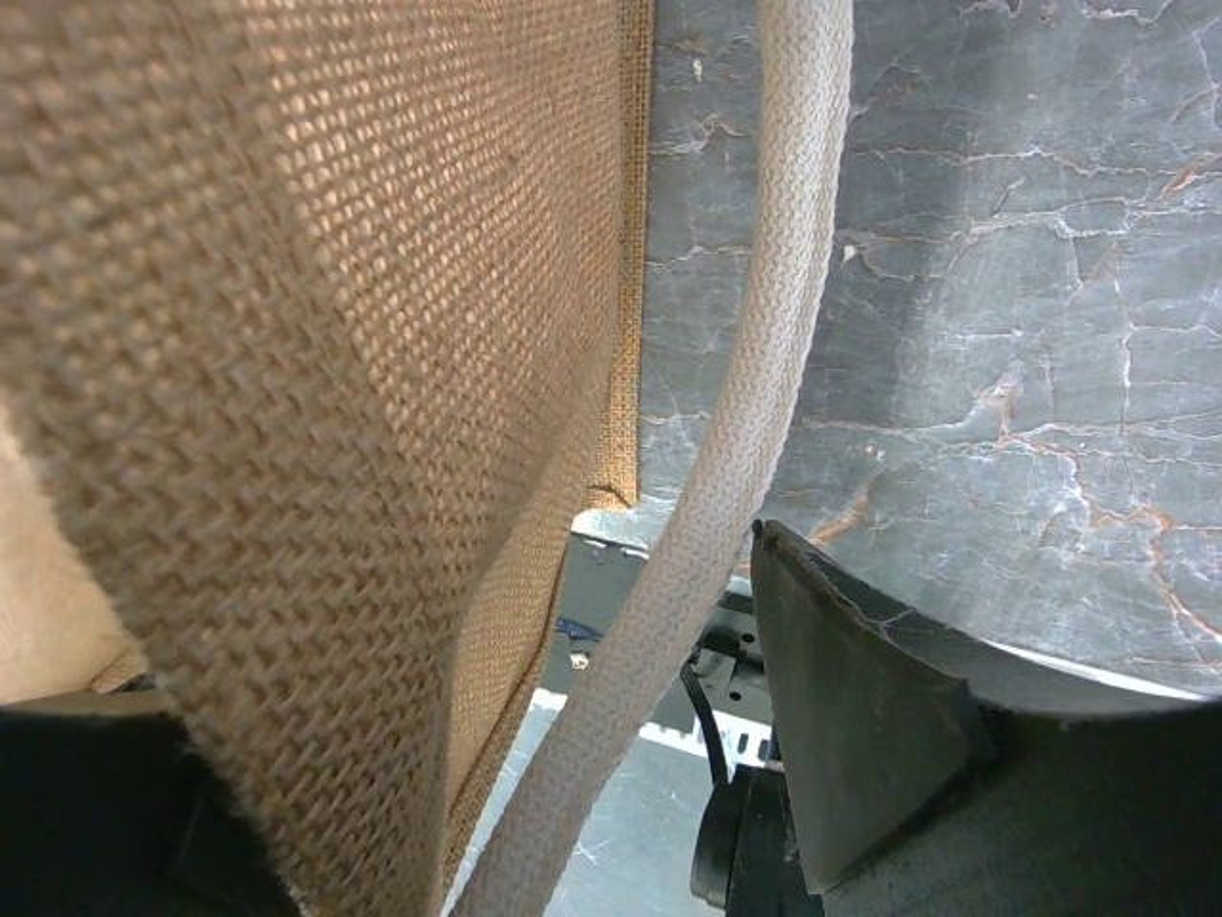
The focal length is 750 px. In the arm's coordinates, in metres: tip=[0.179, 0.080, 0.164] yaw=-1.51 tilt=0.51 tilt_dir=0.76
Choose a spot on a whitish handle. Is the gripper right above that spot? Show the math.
Whitish handle: pixel (764, 344)
Spot straight below the gripper: (745, 314)
Offset right in the picture ≈ 0.028 m
Offset up in the picture ≈ 0.044 m (as if seen from straight overhead; perspective puts the point's pixel below the landing spot)
Picture right, in the arm's axes = (cos(yaw), sin(yaw)) = (cos(-1.51), sin(-1.51)) = (0.061, -0.998)
Picture up, in the arm's axes = (-sin(yaw), cos(yaw)) = (0.998, 0.061)
Move = offset right × picture right + offset up × picture up = 0.028 × (0.061, -0.998) + 0.044 × (0.998, 0.061) = (0.046, -0.025) m
Target = tip + move = (0.179, 0.080) + (0.046, -0.025) = (0.225, 0.055) m
Distance to move = √(0.046² + (-0.025)²) = 0.052 m
Lined up (within 0.02 m)? 0.052 ≥ 0.02, so no
